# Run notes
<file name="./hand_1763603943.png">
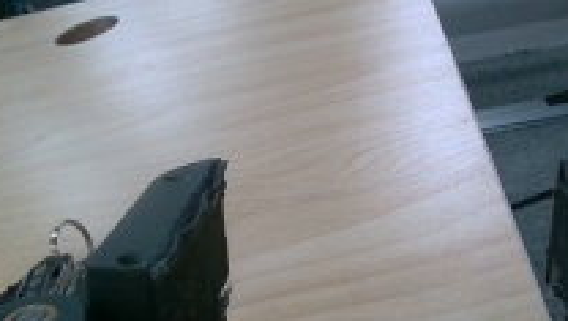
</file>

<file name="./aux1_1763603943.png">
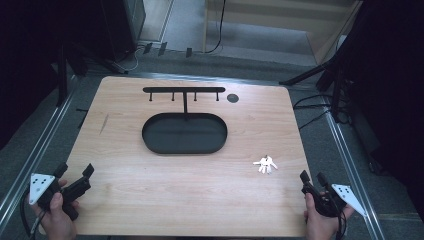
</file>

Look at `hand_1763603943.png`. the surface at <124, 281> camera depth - 2.8 in
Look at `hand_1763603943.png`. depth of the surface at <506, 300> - 6.1 in
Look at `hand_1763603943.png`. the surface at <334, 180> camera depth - 8.8 in
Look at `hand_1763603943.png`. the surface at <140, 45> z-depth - 15.8 in
